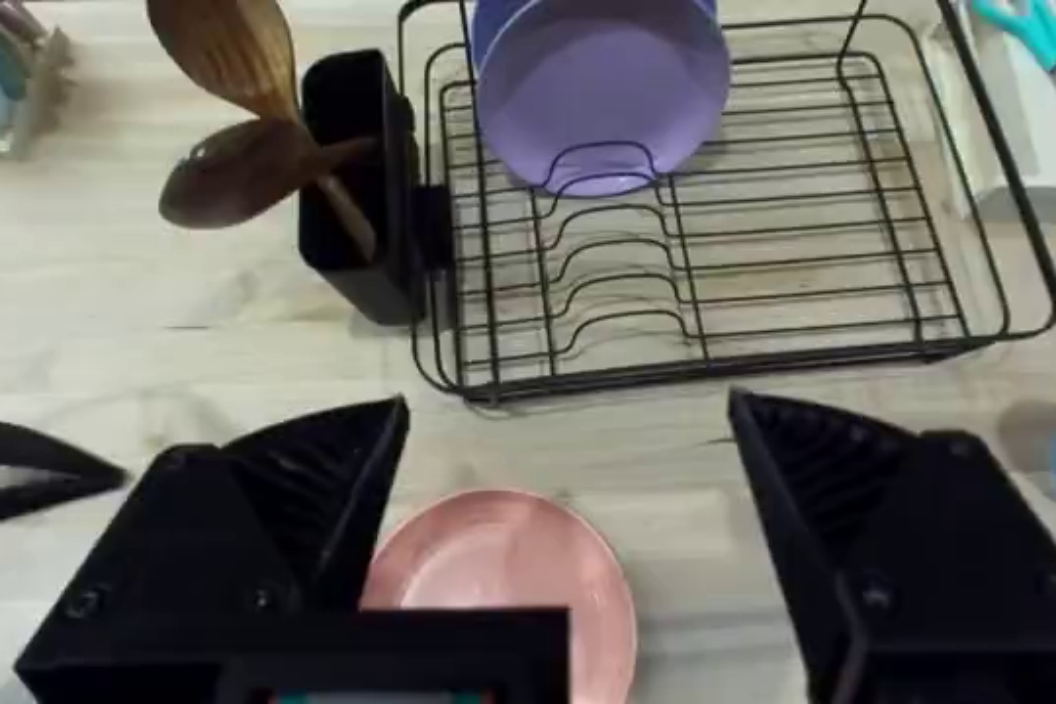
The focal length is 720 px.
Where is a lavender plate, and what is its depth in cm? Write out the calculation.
Location: (603, 69)
Opposite edges: (478, 98), (726, 98)
Size in pixels = 726 - 478 = 248 px
Actual size ≈ 17.4 cm
Distance from the camera = focal length × actual size / size in pixels = 720 × 17.4 / 248 = 50.5 cm
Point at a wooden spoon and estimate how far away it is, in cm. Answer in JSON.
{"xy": [261, 157], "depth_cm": 32.1}
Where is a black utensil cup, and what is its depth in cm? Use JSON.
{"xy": [356, 106], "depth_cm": 49.1}
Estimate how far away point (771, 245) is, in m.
0.549
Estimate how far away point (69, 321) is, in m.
0.521
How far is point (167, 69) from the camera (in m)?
0.600
